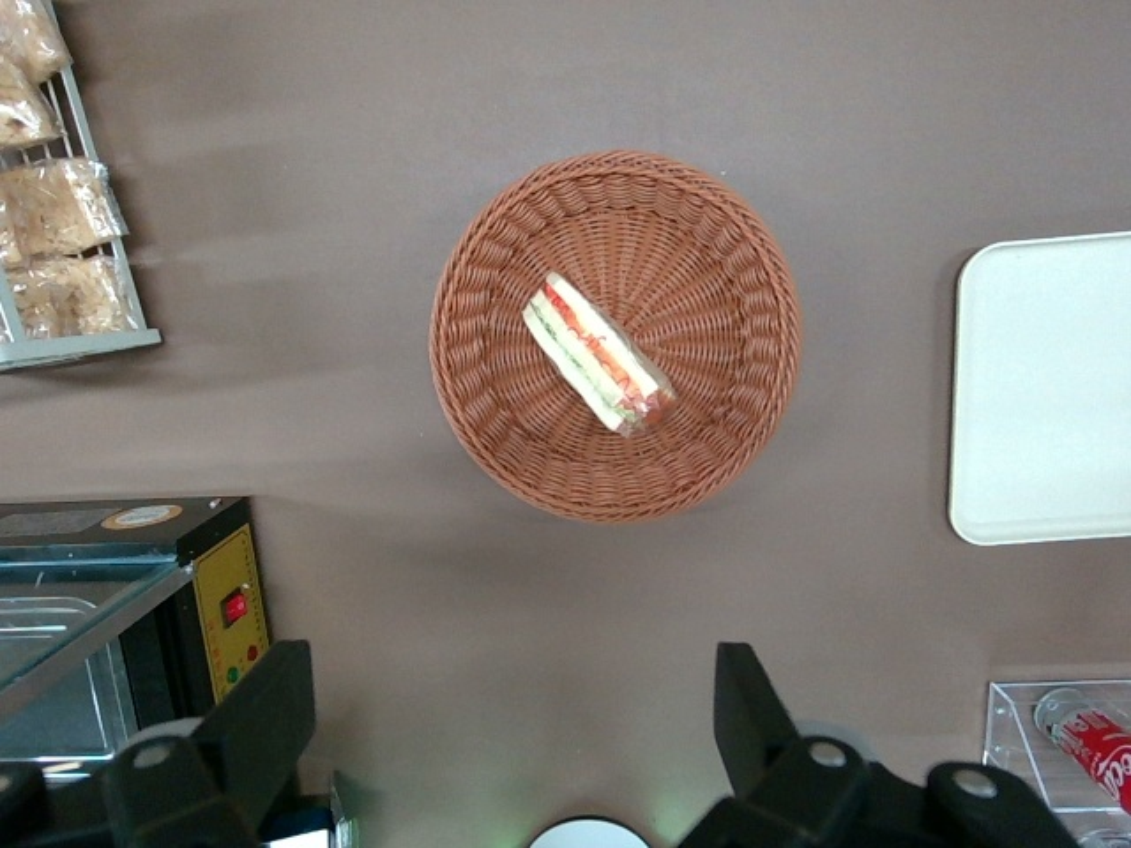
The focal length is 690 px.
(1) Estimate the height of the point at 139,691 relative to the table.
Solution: 13.0 centimetres
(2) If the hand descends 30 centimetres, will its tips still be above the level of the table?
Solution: yes
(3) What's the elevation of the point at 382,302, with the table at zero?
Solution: 0.0 centimetres
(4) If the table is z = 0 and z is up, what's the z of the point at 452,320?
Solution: 5.0 centimetres
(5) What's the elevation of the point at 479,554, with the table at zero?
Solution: 0.0 centimetres
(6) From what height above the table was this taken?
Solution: 60.3 centimetres
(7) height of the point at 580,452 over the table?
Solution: 1.7 centimetres
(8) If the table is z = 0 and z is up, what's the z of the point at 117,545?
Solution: 12.6 centimetres
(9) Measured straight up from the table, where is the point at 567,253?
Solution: 1.6 centimetres
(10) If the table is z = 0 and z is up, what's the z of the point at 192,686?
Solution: 12.7 centimetres
